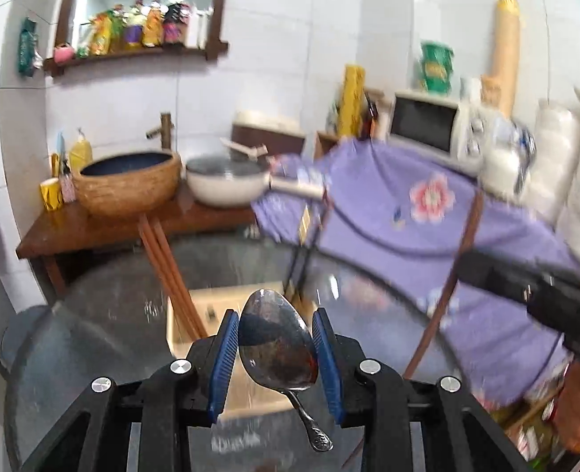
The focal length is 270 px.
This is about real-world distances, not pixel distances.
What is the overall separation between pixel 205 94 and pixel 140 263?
805 millimetres

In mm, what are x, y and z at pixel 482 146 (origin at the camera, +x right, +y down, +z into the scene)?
(619, -291, 676)

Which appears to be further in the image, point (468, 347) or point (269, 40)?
point (269, 40)

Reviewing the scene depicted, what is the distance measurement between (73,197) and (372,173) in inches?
45.53

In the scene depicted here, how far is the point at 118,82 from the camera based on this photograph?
0.801 m

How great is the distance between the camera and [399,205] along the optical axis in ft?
2.863

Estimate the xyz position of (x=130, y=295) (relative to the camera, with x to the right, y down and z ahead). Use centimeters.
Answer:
(-30.8, 11.3, 45.1)

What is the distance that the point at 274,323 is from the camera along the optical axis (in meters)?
0.110

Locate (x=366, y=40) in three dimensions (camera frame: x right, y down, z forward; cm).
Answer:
(40.8, -101.7, 110.6)

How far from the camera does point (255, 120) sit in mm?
953

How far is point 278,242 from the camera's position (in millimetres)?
697

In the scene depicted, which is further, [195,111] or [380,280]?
[195,111]

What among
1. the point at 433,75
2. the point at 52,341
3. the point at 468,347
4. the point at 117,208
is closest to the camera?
the point at 52,341

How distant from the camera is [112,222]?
0.687 metres

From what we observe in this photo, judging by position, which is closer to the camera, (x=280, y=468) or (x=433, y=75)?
(x=280, y=468)

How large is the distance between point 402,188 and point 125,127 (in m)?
1.099

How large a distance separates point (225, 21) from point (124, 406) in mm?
1285

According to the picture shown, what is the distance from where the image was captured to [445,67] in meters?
0.794

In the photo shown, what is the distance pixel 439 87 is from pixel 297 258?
1.010 metres

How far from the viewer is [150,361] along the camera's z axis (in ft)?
1.097

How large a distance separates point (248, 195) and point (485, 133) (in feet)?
2.614

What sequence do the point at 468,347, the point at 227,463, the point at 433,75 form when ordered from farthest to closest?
the point at 433,75 → the point at 468,347 → the point at 227,463

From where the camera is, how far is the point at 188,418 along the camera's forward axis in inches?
2.43
